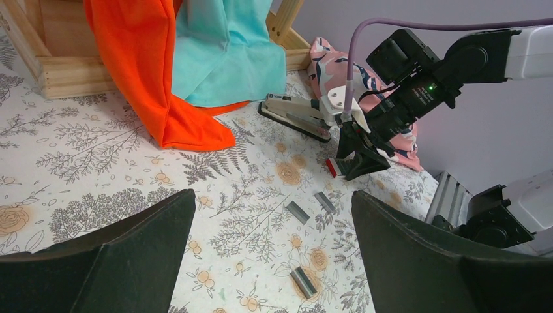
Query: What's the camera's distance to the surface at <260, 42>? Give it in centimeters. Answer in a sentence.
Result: The camera sees the surface at <260, 42> at a depth of 61.0 cm.
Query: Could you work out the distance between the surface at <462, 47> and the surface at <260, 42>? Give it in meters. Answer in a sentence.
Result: distance from the surface at <462, 47> to the surface at <260, 42> is roughly 0.396 m
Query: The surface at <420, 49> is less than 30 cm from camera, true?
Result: no
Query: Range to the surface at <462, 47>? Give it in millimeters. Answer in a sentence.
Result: The estimated depth of the surface at <462, 47> from the camera is 341 mm.
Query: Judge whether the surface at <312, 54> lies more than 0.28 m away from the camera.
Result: yes
